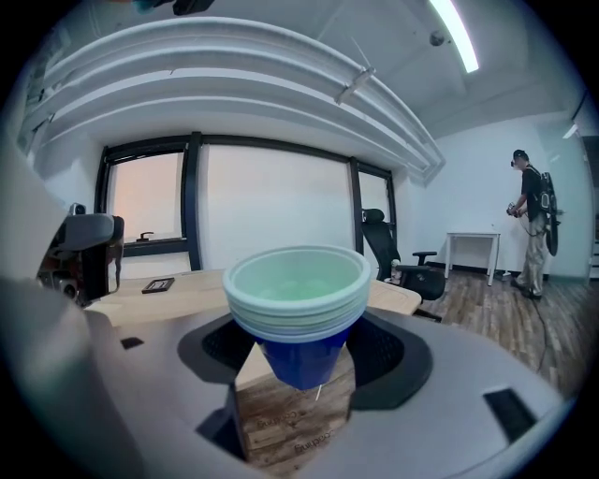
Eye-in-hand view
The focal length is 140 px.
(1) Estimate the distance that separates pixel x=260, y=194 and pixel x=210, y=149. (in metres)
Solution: 0.593 metres
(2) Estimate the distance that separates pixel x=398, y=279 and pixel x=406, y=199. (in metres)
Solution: 1.375 metres
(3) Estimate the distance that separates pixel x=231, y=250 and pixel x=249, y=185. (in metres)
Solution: 0.563 metres
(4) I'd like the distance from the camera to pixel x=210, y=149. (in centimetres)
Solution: 97.2 centimetres
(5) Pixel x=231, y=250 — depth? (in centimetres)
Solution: 108.6 centimetres
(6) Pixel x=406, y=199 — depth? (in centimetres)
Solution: 182.4 centimetres
